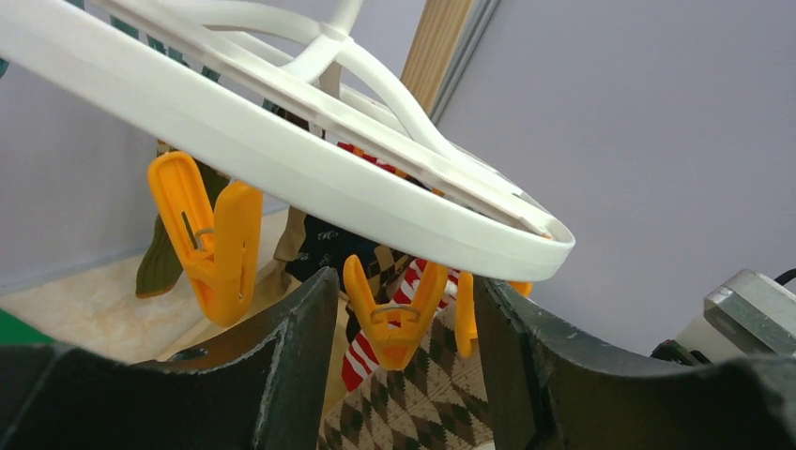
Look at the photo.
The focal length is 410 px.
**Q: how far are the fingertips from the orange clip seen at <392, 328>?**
approx. 19 mm

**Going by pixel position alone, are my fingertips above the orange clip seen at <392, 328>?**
yes

